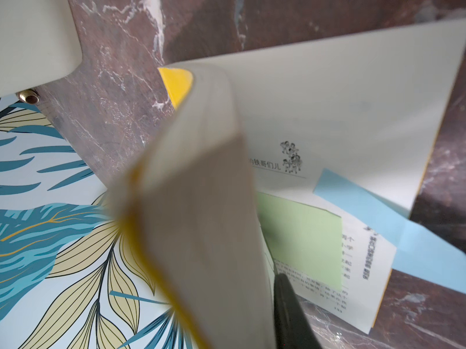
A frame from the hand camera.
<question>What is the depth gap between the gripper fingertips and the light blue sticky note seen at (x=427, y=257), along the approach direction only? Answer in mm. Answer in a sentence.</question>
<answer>Counting only the direction the gripper points, the light blue sticky note seen at (x=427, y=257) is ahead of the jaw tips by 7 mm.</answer>
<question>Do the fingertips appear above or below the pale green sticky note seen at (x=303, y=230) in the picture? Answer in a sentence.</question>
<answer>The fingertips appear below the pale green sticky note seen at (x=303, y=230) in the picture.</answer>
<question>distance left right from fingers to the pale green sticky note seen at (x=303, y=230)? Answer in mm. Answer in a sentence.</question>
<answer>Lining my fingers up with the pale green sticky note seen at (x=303, y=230) takes a sideways move of 30 mm right.</answer>
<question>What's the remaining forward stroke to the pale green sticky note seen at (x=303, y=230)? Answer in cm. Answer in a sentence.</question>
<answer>The approach-axis offset between the TCP and the pale green sticky note seen at (x=303, y=230) is 4.9 cm.</answer>
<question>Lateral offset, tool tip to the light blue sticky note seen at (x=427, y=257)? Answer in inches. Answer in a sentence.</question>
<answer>The lateral shift required before the jaws line up with the light blue sticky note seen at (x=427, y=257) is 3.2 in right.</answer>
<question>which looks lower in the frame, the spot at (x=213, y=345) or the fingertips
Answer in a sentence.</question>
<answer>The spot at (x=213, y=345) is lower in the frame.</answer>
